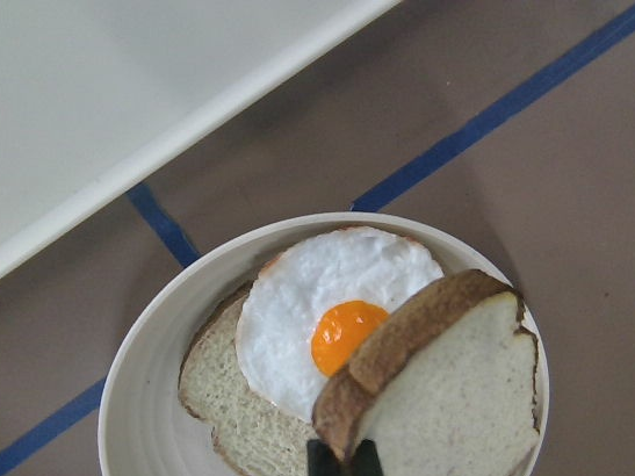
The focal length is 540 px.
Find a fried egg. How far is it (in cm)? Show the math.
Position in the image: (315, 302)
Opposite edges: (249, 386), (387, 232)
Size in the image = √((387 - 249)² + (386 - 232)²) = 207 px
Real size ≈ 8.5 cm
Depth = focal length × real size / size in the image = 540 × 8.5 / 207 = 22.2 cm
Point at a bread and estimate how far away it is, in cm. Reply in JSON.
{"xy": [260, 440], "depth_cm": 23.8}
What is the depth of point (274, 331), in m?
0.218
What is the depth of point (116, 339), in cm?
23.5
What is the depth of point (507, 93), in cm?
22.8
